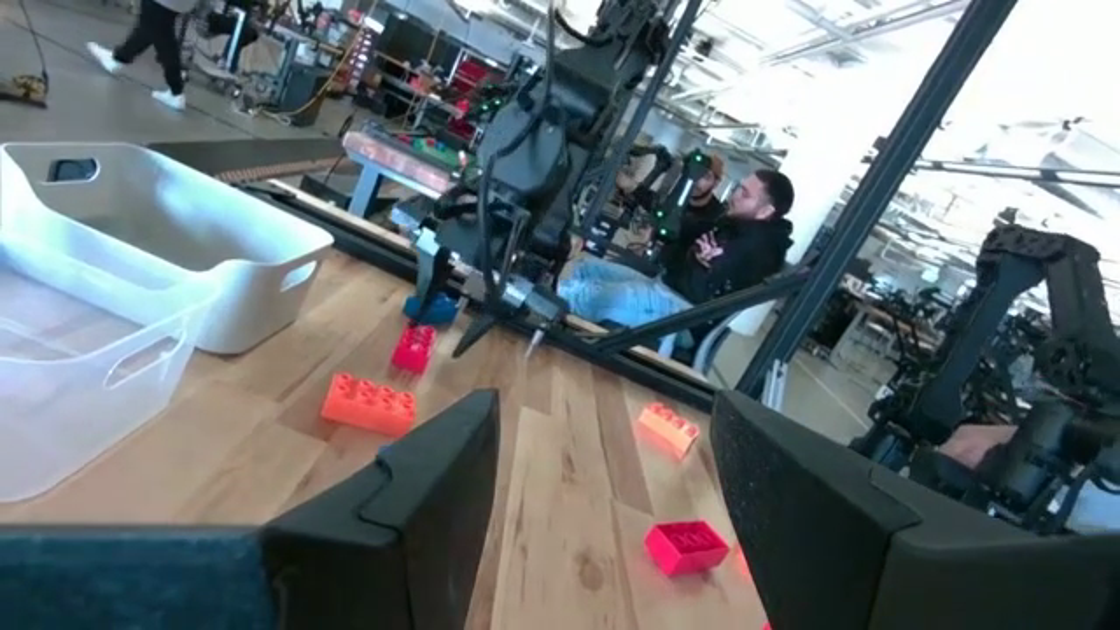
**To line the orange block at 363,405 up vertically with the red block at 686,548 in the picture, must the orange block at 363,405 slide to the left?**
no

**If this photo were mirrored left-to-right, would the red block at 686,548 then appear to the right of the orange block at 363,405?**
no

